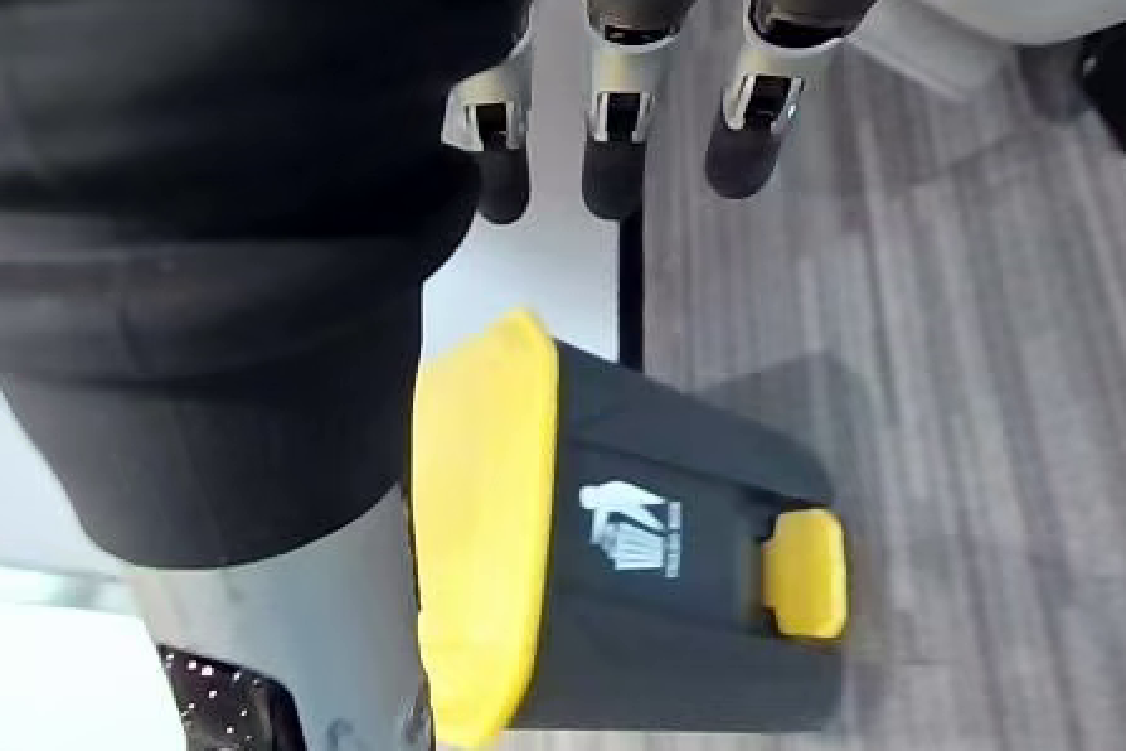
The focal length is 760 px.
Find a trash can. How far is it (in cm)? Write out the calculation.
Position in the image: (633, 548)
Edges: (619, 366), (638, 725)
Size in pixels = √((638 − 619)² + (725 − 366)²) = 360 px
True size ≈ 29.7 cm
Distance = focal length × true size / size in pixels = 760 × 29.7 / 360 = 62.7 cm
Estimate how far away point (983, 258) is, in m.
0.69
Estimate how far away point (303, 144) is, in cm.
4.6
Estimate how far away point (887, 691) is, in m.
0.65
